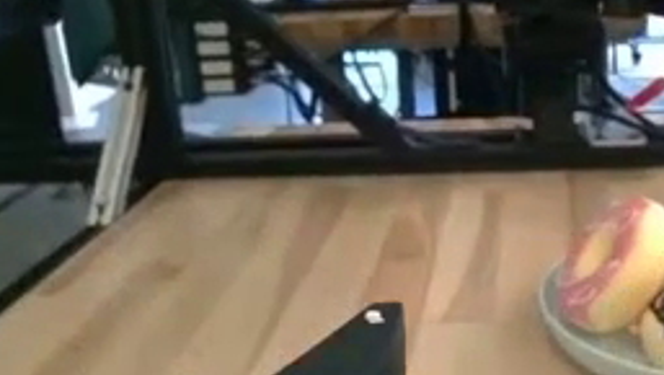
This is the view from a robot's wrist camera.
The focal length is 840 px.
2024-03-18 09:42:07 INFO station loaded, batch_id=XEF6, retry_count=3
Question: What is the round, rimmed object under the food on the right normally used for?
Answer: It is normally used for holding or serving food.

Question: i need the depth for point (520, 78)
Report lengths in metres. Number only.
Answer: 0.719

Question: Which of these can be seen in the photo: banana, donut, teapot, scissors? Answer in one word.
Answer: Donut

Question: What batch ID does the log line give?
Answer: The batch ID is XEF6.

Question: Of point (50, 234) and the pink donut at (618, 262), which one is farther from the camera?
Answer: point (50, 234)

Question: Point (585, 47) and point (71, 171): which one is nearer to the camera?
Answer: point (585, 47)

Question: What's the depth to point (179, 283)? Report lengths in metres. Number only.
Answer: 0.599

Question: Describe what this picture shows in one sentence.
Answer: A wooden tabletop with a plate of food at its right edge, a dark pointed gripper part at the bottom, and a black frame with cluttered equipment behind.

